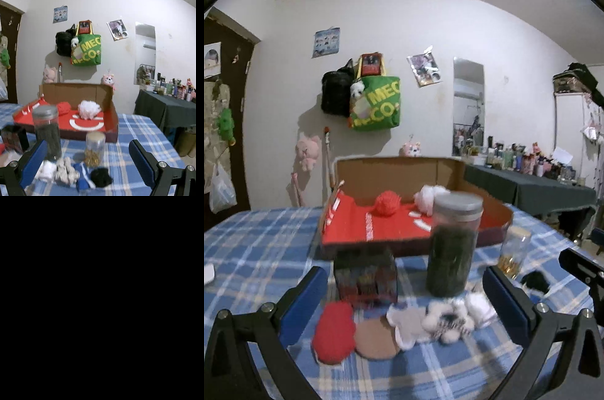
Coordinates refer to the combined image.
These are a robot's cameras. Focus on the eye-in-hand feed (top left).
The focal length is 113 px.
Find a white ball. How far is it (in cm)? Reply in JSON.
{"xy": [89, 107], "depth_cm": 47.0}
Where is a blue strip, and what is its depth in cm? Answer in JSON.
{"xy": [82, 177], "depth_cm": 18.8}
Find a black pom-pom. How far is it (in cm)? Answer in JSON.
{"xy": [100, 176], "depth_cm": 17.8}
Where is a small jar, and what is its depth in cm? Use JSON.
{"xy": [95, 148], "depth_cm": 21.4}
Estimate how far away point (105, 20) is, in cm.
109.8
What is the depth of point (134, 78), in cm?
130.5
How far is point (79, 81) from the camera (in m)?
1.412
